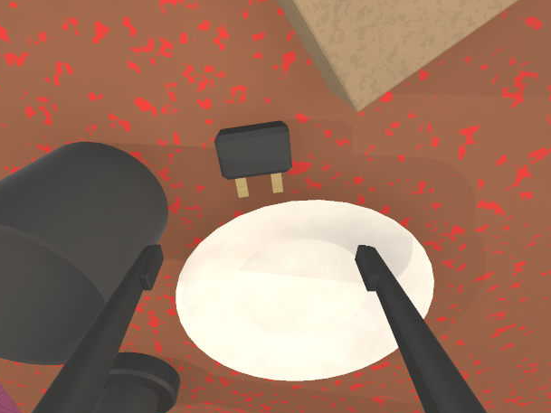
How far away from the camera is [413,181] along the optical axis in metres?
0.200

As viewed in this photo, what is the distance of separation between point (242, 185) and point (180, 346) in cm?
18.9

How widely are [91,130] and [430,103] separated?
0.199 metres

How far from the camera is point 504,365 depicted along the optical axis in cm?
31.0

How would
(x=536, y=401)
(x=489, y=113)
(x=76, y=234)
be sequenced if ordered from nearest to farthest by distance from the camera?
(x=76, y=234) < (x=489, y=113) < (x=536, y=401)

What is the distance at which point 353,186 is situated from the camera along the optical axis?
0.200m

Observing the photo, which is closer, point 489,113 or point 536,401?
point 489,113

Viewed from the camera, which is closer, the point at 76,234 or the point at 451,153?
the point at 76,234

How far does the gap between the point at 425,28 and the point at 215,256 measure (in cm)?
16.6

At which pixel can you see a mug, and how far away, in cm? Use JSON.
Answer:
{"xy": [24, 277], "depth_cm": 16.4}

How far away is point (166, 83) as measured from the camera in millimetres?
161

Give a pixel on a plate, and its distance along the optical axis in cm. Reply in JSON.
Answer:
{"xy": [298, 290], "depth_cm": 23.9}

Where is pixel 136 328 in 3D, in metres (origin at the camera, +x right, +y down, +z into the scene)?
(-0.128, 0.112, 0.260)

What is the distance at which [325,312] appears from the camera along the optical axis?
254 millimetres

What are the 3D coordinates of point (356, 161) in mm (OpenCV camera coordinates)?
(51, -28, 191)

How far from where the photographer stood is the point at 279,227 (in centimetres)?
19.9

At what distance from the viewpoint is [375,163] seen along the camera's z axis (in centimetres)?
19.2

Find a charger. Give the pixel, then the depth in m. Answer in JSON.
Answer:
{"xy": [254, 154], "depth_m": 0.164}

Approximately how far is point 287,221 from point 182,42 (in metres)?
0.118

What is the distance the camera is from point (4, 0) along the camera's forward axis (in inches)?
5.44
